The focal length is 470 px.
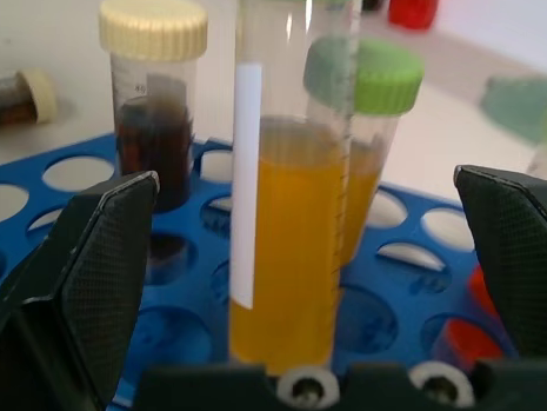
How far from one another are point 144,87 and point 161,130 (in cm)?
1.7

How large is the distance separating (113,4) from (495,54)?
0.558 metres

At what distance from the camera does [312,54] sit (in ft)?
0.328

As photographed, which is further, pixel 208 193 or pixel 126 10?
pixel 208 193

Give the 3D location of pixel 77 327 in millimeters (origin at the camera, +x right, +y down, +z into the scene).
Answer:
(-27, 17, 64)

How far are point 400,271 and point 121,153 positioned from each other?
12.1 cm

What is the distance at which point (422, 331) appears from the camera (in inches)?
6.51

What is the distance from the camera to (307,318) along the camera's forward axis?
4.84 inches

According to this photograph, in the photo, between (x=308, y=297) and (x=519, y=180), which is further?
(x=308, y=297)

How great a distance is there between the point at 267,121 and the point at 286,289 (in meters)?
0.042

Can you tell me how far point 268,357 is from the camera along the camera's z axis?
0.127 meters

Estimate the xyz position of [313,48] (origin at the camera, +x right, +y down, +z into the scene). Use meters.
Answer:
(0.009, -0.034, 0.100)

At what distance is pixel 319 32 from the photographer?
0.098 m

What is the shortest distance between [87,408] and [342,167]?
2.94 inches

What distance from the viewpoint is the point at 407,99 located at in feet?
0.491

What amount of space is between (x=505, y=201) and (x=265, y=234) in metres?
0.054

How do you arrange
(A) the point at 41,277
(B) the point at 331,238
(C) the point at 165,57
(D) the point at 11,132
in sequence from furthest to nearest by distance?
(D) the point at 11,132, (C) the point at 165,57, (B) the point at 331,238, (A) the point at 41,277

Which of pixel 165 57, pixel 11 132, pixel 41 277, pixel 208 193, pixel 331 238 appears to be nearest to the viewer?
pixel 41 277

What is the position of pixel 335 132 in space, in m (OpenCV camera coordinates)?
(0.015, -0.017, 0.109)

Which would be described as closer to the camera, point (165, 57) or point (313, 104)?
point (313, 104)

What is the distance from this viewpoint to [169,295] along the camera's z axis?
0.526 ft

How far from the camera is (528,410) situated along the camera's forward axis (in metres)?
0.047

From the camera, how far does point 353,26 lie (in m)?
0.104
